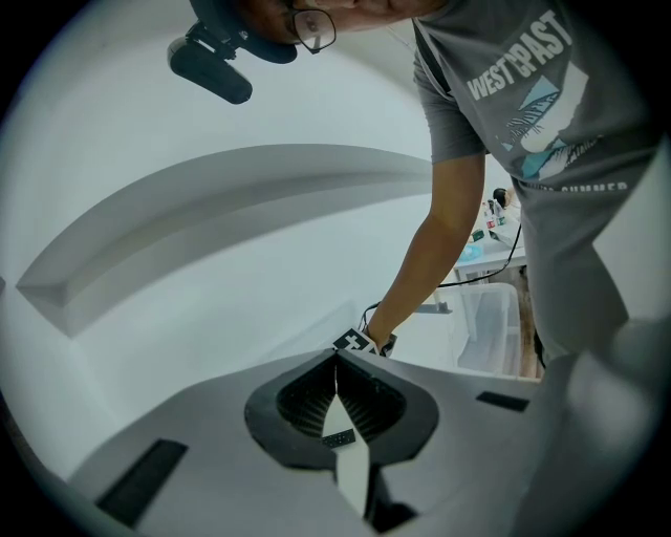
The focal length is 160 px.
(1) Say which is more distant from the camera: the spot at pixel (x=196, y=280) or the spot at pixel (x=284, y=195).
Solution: the spot at pixel (x=284, y=195)
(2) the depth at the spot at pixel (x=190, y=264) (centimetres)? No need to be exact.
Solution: 30cm
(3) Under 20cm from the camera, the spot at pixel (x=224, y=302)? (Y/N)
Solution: N
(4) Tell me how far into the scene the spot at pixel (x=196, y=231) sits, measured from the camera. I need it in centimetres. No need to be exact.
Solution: 31cm
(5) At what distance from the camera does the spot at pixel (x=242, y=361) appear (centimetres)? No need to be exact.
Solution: 32cm
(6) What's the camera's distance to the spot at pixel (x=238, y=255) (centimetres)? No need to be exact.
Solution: 36cm
